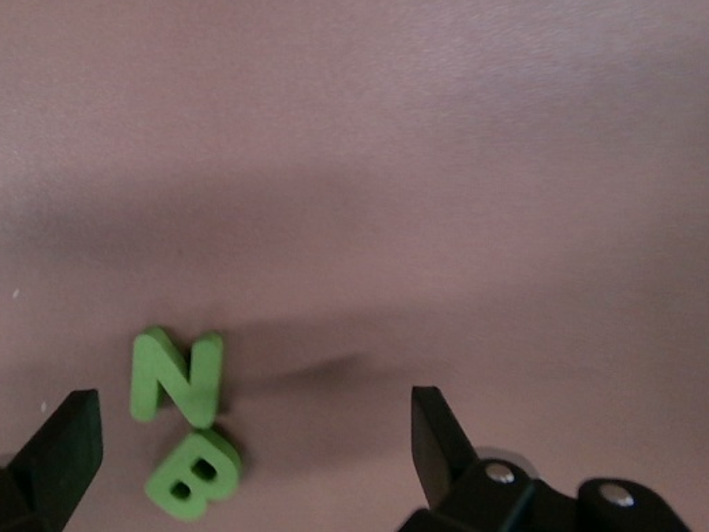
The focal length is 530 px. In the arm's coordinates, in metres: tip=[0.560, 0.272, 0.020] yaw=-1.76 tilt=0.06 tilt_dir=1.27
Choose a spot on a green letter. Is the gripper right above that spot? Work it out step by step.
Green letter: pixel (158, 364)
Where the gripper would land: (263, 365)
Error right in the image ≈ -0.036 m
Error up in the image ≈ 0.003 m
Image right, in the arm's axes = (cos(yaw), sin(yaw)) = (cos(-1.76), sin(-1.76)) = (-0.188, -0.982)
Image up, in the arm's axes = (-sin(yaw), cos(yaw)) = (0.982, -0.188)
Move = error right · image right + error up · image up = -0.036 · (-0.188, -0.982) + 0.003 · (0.982, -0.188) = (0.010, 0.035) m
Target = tip + move = (0.560, 0.272) + (0.010, 0.035) = (0.570, 0.307) m
Distance to move = √(0.010² + 0.035²) = 0.036 m
Lined up (within 0.02 m)? 0.036 ≥ 0.02, so no
